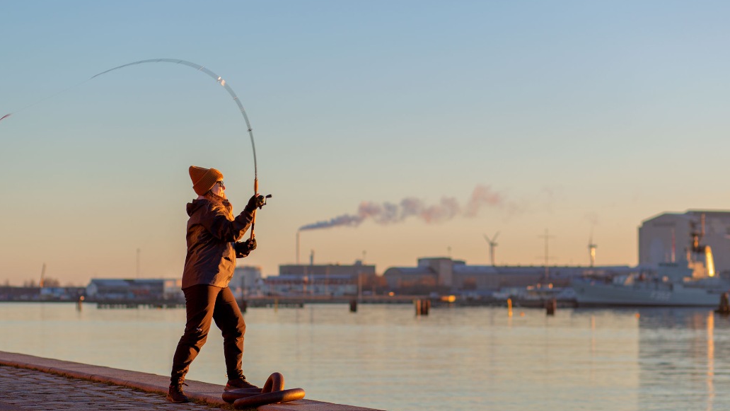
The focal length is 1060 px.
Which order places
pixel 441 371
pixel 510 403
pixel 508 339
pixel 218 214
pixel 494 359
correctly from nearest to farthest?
1. pixel 218 214
2. pixel 510 403
3. pixel 441 371
4. pixel 494 359
5. pixel 508 339

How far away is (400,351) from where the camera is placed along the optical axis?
50.4 meters

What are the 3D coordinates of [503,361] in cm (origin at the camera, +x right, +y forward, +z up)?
(588, 4448, -658)

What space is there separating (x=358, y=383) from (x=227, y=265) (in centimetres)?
2323

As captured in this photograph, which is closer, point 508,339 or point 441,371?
point 441,371

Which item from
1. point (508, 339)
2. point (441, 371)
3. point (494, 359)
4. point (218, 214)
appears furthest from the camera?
point (508, 339)

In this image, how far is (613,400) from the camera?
2872 centimetres

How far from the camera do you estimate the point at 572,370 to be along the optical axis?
39295mm

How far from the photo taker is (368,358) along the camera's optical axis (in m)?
45.4

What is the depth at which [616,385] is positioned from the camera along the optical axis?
3298 centimetres

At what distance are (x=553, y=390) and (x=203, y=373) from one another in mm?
12715

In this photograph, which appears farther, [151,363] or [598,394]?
[151,363]

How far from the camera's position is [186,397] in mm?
10315

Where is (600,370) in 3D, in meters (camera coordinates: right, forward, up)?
(8.79, 39.25, -6.16)

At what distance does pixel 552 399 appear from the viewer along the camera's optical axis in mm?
28733

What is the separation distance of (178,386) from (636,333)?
65.3 metres

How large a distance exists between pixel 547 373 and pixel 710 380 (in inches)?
225

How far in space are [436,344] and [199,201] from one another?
4834cm

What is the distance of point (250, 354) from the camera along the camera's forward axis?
1941 inches

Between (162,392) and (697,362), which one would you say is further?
(697,362)

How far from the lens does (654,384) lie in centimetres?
3346

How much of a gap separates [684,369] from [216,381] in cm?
1803

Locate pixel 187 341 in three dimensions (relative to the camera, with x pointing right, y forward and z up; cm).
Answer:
(-166, 992, -128)
